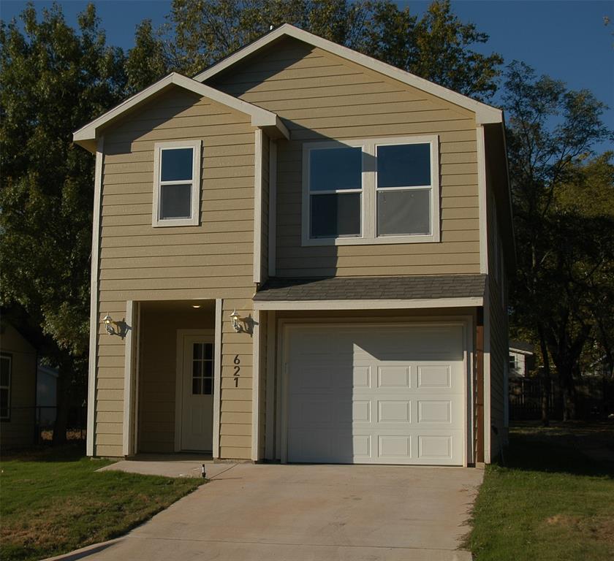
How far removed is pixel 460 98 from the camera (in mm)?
12312

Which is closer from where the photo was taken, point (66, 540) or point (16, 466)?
point (66, 540)

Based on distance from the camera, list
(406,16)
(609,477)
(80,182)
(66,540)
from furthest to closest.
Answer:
(406,16) > (80,182) > (609,477) > (66,540)

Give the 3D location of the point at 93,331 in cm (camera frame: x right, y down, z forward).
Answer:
(-347, 84, 1271)

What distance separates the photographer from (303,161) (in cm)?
1306

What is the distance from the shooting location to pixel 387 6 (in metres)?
25.5

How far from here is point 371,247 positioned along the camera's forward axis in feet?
41.1

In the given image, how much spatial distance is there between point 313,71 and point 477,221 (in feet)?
12.5

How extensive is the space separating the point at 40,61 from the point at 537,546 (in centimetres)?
1509

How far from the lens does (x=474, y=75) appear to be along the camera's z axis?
25.8 meters

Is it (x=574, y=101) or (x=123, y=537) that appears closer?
(x=123, y=537)

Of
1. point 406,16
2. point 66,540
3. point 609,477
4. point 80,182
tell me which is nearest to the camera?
point 66,540

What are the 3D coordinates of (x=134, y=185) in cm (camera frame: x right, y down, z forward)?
(-287, -158, 1297)

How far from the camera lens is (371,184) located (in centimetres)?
1272

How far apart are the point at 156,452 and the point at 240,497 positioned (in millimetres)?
4793

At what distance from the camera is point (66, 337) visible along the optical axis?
1583 centimetres

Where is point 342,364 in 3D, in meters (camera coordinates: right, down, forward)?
(0.56, 1.33, 12.40)

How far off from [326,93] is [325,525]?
7.45m

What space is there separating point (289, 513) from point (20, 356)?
12316mm

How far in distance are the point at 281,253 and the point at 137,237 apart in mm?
2379

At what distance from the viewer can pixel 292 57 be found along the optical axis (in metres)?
13.5

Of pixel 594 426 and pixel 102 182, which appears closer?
pixel 102 182

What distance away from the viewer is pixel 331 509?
29.9 feet
